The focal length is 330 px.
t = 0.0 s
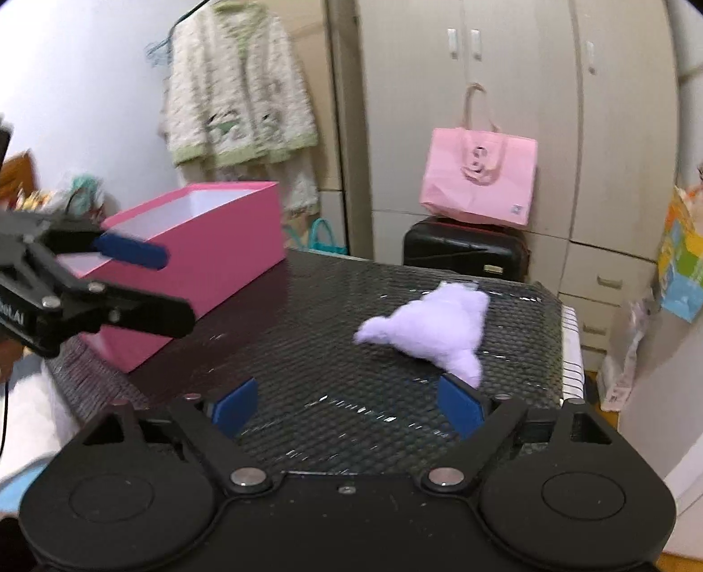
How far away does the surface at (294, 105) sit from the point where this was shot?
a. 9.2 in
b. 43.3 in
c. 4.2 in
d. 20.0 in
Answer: b.
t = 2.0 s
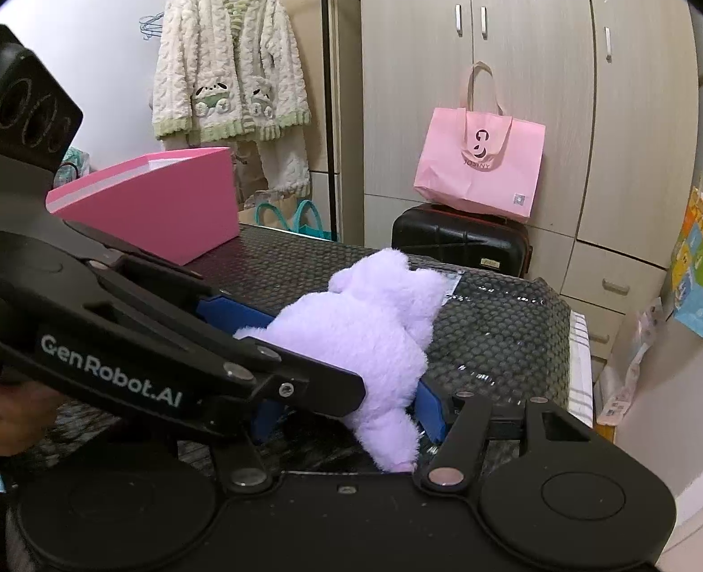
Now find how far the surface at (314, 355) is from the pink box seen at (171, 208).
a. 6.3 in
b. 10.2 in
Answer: b.
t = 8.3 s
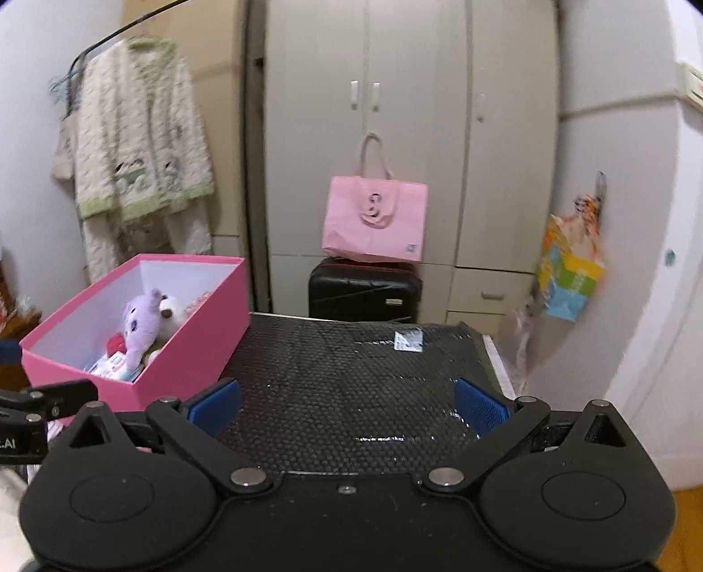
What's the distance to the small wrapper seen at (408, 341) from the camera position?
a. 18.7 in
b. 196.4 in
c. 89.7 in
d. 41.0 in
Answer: a.
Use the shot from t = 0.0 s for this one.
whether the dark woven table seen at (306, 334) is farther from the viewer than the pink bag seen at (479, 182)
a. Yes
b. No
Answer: b.
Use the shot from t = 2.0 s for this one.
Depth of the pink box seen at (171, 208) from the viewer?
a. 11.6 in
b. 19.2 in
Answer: a.
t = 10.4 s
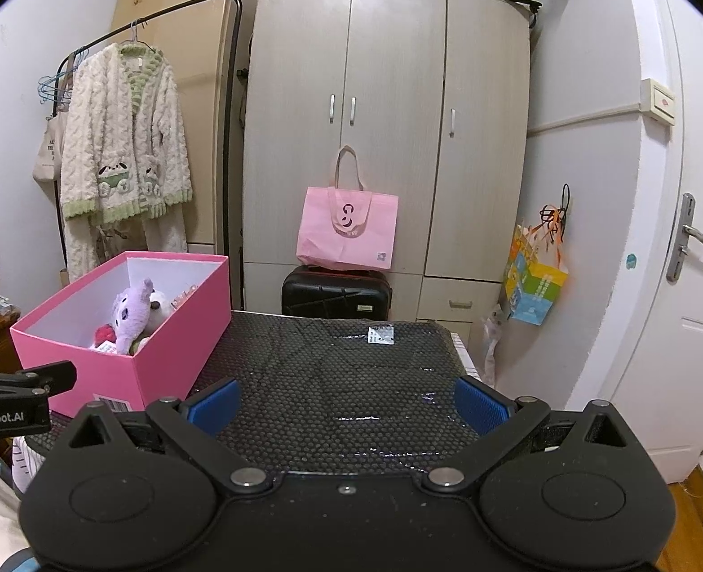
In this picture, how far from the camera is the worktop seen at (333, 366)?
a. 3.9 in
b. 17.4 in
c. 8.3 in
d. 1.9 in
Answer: b.
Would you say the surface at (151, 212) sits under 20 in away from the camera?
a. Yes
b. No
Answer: b.
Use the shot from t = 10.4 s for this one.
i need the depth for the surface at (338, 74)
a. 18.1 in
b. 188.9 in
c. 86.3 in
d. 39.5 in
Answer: d.
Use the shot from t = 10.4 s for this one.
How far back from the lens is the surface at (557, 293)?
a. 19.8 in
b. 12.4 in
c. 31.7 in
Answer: c.
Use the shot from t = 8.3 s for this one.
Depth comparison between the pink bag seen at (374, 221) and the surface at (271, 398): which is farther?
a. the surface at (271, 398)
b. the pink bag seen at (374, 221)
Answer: b.
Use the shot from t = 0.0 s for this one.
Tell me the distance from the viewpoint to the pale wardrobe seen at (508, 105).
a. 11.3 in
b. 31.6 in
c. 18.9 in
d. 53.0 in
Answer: b.
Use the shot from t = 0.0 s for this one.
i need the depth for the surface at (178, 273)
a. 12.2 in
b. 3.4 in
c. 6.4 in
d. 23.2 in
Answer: a.
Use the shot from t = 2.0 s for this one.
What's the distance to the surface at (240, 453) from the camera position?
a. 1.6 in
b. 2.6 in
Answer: b.
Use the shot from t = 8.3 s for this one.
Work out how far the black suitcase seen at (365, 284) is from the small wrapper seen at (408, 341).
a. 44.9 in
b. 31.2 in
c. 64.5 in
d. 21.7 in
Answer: d.
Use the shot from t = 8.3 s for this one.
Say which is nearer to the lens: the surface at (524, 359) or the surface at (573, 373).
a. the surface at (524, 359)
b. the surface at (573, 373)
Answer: b.
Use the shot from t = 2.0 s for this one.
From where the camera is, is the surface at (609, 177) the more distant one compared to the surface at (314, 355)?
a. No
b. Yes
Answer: b.
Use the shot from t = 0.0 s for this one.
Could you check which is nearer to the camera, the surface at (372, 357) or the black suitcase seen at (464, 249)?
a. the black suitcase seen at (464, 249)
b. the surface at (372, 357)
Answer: b.
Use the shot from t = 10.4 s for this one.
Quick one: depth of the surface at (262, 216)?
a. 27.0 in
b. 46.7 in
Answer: b.
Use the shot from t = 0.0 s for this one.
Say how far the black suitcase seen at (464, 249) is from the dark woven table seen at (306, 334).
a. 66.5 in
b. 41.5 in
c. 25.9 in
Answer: c.
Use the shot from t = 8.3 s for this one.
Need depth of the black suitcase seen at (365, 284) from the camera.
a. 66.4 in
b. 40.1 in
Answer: b.
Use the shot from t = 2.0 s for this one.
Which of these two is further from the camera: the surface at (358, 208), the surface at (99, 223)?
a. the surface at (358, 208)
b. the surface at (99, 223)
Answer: a.
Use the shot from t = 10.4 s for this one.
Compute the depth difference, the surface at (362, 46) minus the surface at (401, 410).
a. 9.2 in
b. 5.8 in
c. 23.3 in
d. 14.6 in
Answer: c.
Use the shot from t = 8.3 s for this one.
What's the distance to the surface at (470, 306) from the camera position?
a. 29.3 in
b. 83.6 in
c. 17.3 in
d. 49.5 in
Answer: d.
